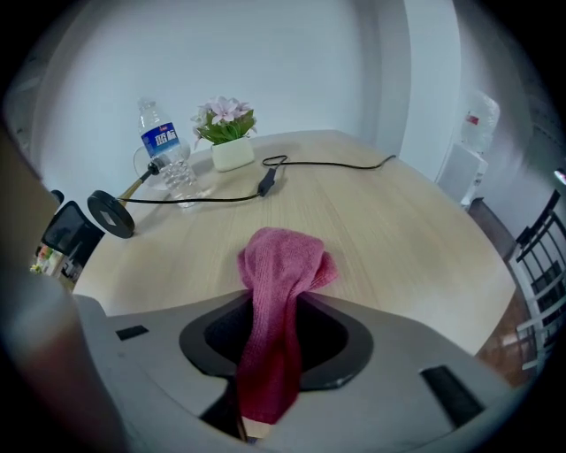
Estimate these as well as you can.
viewer distance to the point at column 294, row 272 ... 9.9 centimeters.
range to the point at column 257, row 275 ... 9.7 centimeters.
more distant of the point at column 339, row 214 / the point at column 363, row 111 ... The point at column 363, row 111.
depth at the point at column 191, row 188 ... 24.0 centimeters.
the point at column 188, row 267 distance to camera ... 14.6 centimeters.
real distance the point at column 339, row 214 to the point at column 257, row 275 ... 13.0 centimeters.
distance between the point at column 188, row 267 and the point at column 191, row 188 ... 17.4 centimeters.
